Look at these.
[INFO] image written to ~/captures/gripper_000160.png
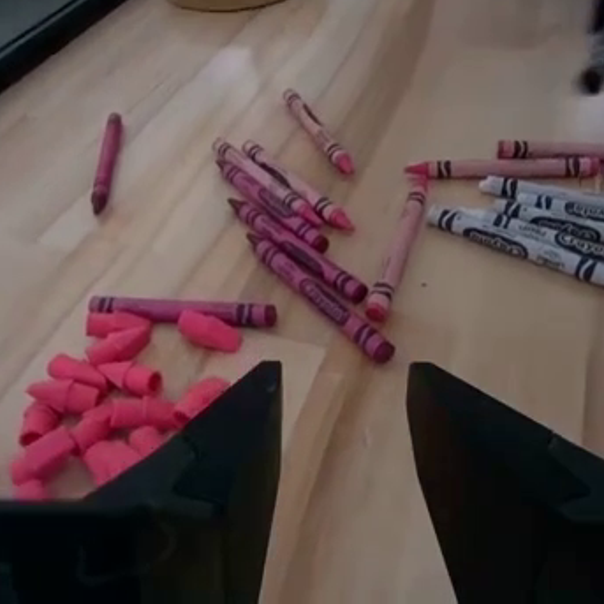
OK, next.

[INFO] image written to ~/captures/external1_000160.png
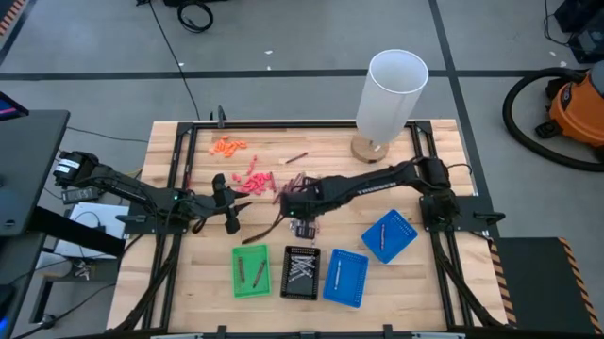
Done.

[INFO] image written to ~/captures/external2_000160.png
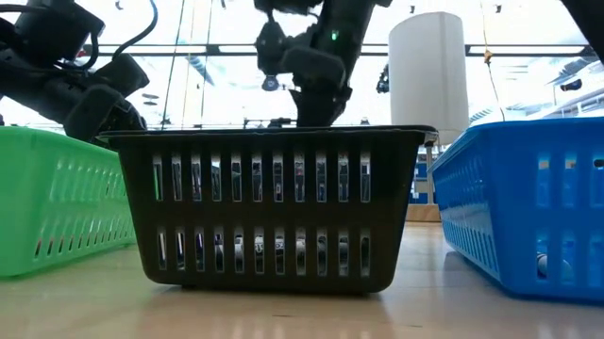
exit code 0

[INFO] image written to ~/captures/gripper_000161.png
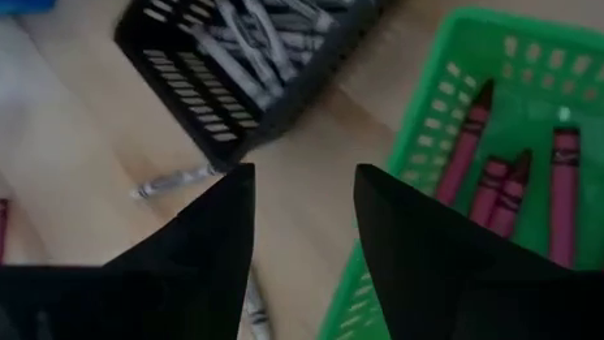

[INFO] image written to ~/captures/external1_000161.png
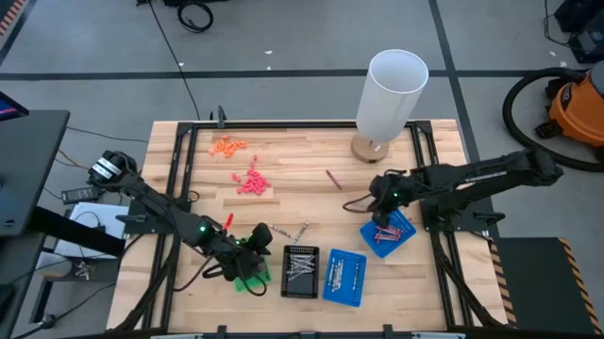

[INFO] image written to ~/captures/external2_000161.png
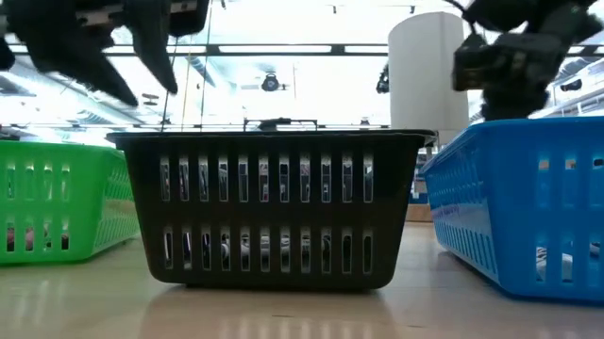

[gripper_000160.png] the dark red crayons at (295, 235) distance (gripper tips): 15.9 cm
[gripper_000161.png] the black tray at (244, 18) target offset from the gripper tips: Left: 2.6 cm, up: 2.3 cm, forward: 14.6 cm
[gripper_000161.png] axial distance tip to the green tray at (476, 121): 6.8 cm
